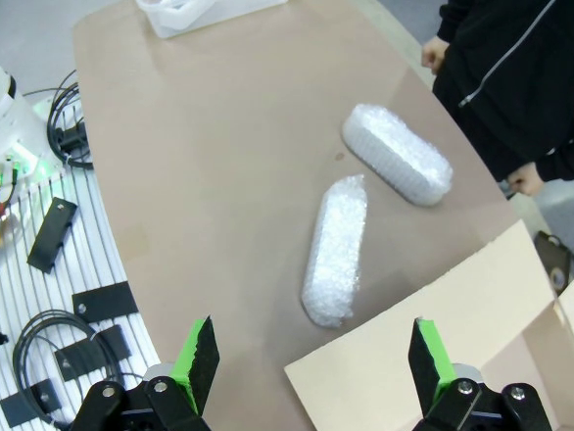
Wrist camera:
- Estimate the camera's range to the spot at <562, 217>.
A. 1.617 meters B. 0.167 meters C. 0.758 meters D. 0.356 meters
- A.
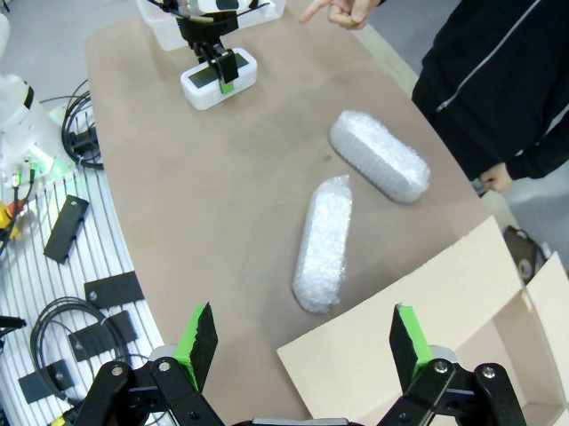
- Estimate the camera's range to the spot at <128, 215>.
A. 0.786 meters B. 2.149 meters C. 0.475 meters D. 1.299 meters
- C.
